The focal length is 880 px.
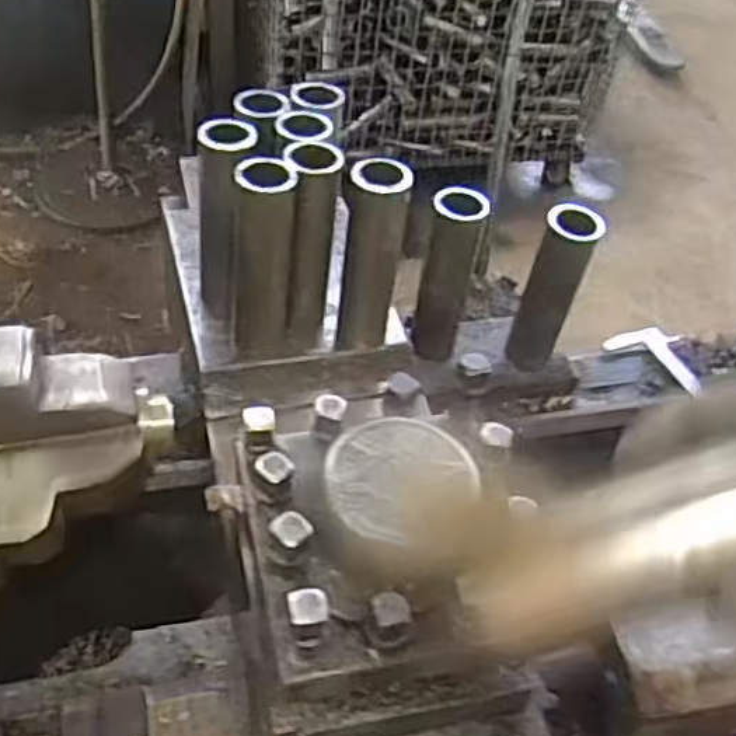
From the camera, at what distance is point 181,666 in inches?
25.13

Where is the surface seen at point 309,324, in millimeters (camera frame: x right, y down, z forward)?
(-51, -38, 749)

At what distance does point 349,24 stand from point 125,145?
2.228 feet

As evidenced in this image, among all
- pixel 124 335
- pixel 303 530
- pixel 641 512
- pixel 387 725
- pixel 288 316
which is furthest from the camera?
pixel 124 335

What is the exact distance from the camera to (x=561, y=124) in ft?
7.857

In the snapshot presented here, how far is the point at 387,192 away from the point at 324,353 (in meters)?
0.155

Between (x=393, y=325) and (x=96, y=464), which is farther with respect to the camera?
(x=393, y=325)

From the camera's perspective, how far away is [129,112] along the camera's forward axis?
224.4 centimetres

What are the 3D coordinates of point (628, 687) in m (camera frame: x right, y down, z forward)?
(0.155, 0.190, 0.551)

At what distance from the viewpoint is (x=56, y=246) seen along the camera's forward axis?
213.6cm

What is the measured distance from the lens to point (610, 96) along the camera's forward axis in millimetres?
2401

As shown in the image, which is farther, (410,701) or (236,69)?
(236,69)

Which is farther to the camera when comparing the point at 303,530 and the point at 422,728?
the point at 422,728

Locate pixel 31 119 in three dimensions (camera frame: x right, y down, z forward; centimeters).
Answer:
(-93.1, -68.6, 235.9)

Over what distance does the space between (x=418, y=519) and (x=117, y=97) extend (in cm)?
200.6

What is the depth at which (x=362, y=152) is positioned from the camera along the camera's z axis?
2252 mm

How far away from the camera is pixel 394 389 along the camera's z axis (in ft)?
1.707

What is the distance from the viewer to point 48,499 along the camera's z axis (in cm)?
51.9

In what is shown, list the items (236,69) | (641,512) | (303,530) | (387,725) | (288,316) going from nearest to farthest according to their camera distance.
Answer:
(641,512), (303,530), (387,725), (288,316), (236,69)

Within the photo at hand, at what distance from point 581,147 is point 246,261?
6.466 ft

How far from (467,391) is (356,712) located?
0.189 metres

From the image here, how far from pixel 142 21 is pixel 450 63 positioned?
2.543 feet

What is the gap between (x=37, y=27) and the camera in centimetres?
223.5
